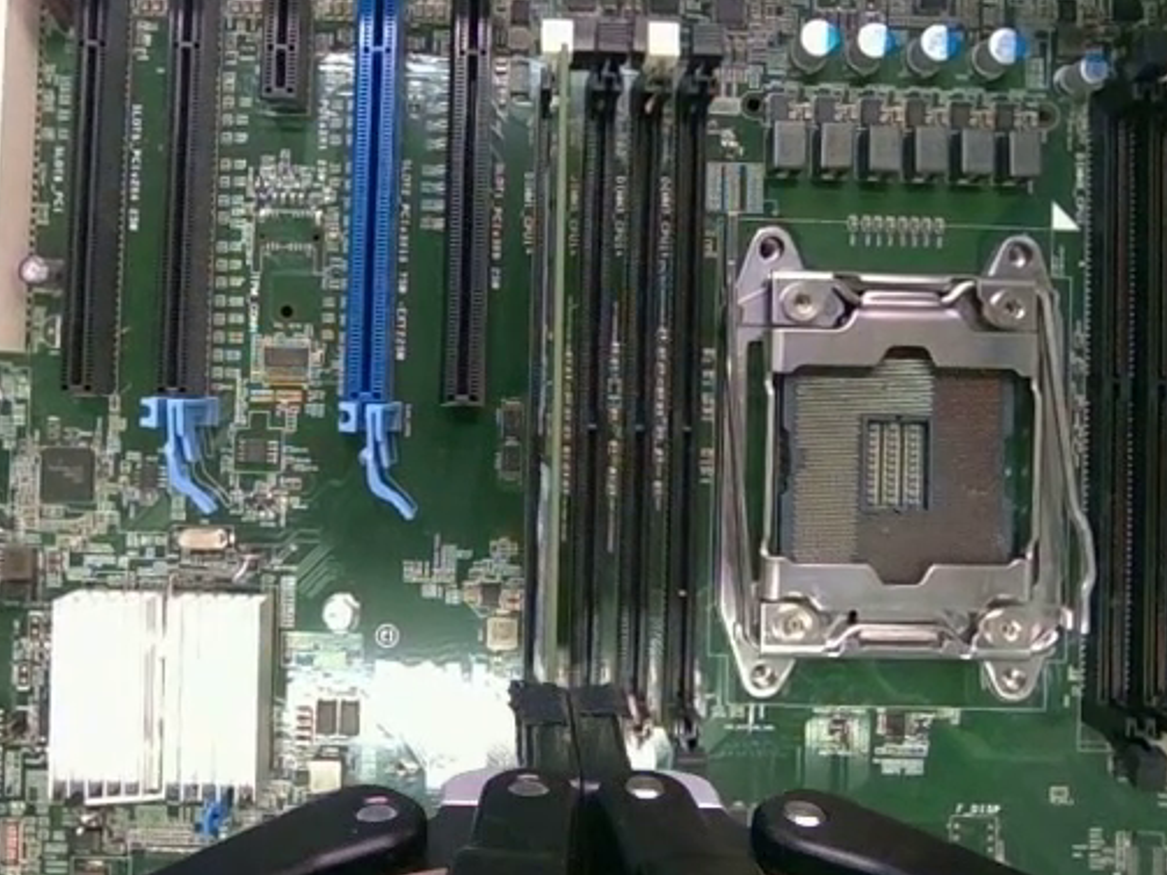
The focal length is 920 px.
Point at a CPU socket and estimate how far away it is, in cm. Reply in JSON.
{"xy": [903, 518], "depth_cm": 20.0}
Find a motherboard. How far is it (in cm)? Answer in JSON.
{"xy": [671, 256], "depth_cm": 20.3}
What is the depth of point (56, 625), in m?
0.190
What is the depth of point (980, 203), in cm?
20.5
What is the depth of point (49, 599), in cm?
20.1
